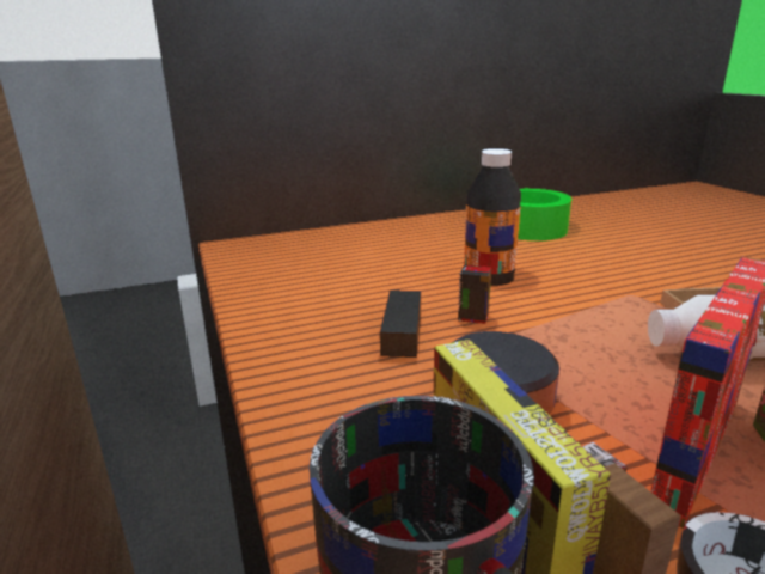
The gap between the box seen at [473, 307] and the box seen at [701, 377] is 189 mm.
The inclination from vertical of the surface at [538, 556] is 0 deg.
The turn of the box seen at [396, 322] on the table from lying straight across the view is 84 deg.
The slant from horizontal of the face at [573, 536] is 90 deg.
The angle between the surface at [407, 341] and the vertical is 0 deg.
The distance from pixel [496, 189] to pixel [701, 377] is 340 mm.
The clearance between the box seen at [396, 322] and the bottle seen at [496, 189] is 98 mm.
